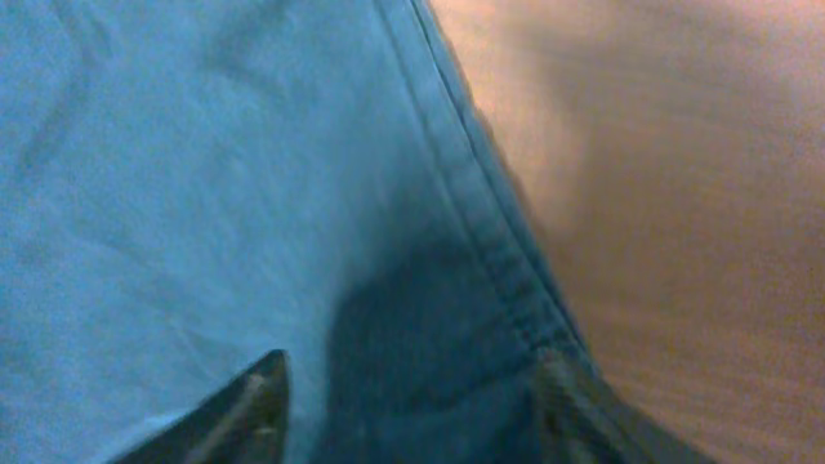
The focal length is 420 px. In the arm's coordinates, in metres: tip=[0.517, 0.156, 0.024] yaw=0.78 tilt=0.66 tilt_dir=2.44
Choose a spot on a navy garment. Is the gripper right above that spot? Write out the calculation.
Navy garment: at (259, 206)
Spot straight below the gripper: (415, 371)
Offset right in the image ≈ -0.051 m
Offset up in the image ≈ 0.051 m
Image right, in the arm's axes = (cos(yaw), sin(yaw)) = (cos(0.78), sin(0.78)) = (0.711, 0.703)
Image up, in the arm's axes = (-sin(yaw), cos(yaw)) = (-0.703, 0.711)
Move = offset right × image right + offset up × image up = -0.051 × (0.711, 0.703) + 0.051 × (-0.703, 0.711) = (-0.072, 0.000) m
Target = tip + move = (0.517, 0.156) + (-0.072, 0.000) = (0.445, 0.156) m
Length of the move = √((-0.072)² + 0.000²) = 0.072 m
Lined up (within 0.02 m)? 0.072 ≥ 0.02, so no
